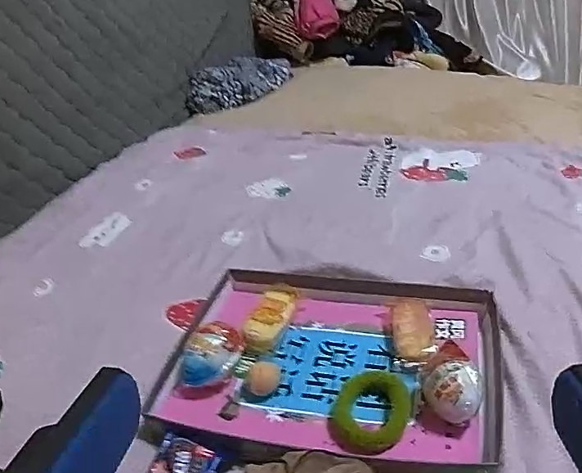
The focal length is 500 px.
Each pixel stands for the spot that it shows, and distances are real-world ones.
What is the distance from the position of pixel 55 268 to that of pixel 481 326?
1.827 feet

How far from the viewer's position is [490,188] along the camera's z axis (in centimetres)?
76.4

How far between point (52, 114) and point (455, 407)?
91.6 cm

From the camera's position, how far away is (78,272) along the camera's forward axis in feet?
2.119

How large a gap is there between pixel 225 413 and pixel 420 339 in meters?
0.198

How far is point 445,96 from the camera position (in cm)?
132.0

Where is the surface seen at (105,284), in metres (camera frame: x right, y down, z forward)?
(-0.242, 0.062, 0.621)

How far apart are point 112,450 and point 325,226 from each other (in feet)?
1.999

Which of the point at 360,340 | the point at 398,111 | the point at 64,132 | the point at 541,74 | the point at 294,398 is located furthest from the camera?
the point at 541,74

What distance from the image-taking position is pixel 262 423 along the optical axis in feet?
1.410

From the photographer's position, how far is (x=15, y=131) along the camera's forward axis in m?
0.835

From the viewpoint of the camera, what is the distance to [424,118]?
45.40 inches

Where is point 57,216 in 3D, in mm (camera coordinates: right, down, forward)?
(-394, -31, 781)

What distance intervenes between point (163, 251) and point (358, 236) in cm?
26.8

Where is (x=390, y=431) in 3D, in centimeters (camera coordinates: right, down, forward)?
(7.8, 16.1, 38.6)

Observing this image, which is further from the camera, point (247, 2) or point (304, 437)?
point (247, 2)

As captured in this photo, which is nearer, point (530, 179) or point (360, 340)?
point (360, 340)

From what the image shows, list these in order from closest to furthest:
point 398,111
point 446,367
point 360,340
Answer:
1. point 446,367
2. point 360,340
3. point 398,111

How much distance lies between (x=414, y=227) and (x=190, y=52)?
1.005 m

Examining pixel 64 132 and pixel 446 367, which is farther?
pixel 64 132

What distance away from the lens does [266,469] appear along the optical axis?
33.3 cm

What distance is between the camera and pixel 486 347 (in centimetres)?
47.2

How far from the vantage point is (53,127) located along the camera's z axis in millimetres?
929
